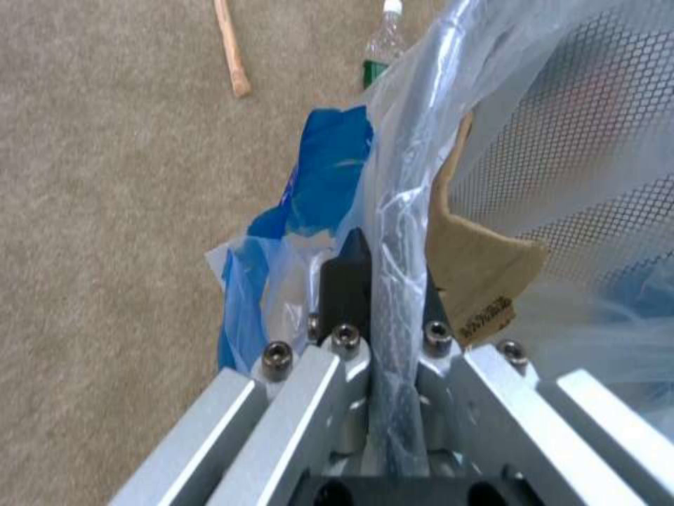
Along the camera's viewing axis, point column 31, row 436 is 31.0 cm out.
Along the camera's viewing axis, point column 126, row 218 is 39.7 cm out.
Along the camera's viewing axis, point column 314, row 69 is 54.2 cm out.
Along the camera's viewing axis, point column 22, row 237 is 36.3 cm out.
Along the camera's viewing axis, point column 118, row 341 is 35.3 cm out.
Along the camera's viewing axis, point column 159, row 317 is 37.0 cm out.
